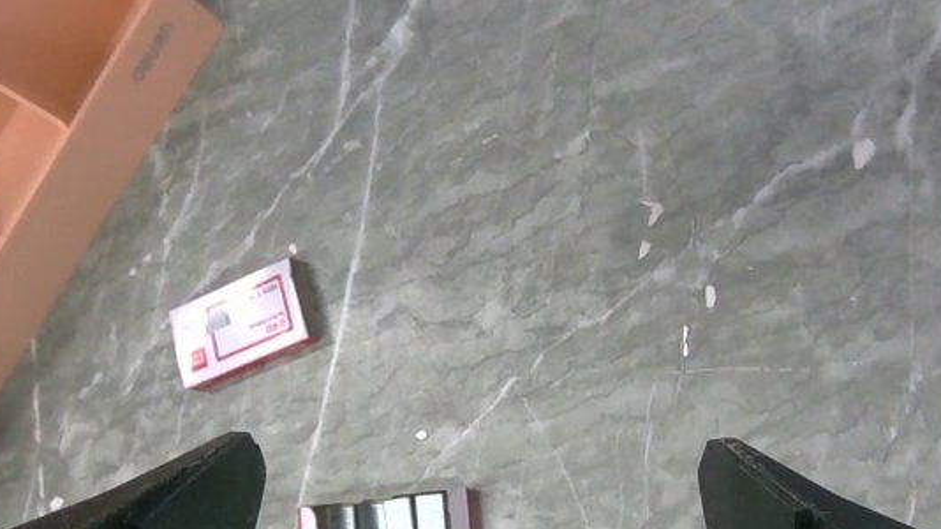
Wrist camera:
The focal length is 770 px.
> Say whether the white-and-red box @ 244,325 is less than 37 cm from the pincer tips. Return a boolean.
True
